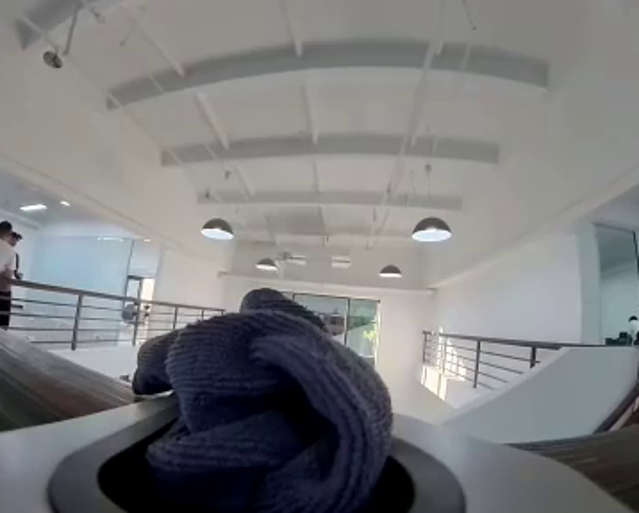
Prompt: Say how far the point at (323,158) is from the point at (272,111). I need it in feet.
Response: 2.7

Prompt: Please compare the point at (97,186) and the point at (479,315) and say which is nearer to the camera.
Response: point at (97,186)

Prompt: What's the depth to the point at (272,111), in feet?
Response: 9.0

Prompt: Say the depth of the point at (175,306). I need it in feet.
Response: 13.6

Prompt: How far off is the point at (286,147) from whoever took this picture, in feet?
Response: 10.5

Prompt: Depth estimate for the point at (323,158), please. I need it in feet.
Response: 10.5

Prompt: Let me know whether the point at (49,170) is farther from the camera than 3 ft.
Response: yes

